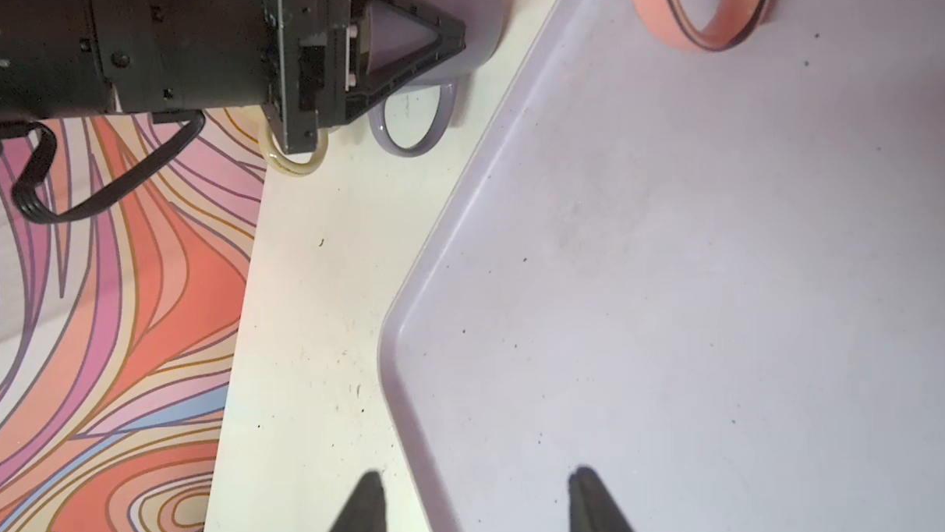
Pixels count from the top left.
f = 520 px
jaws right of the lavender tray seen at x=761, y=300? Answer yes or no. No.
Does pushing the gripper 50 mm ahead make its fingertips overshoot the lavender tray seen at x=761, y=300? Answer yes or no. No.
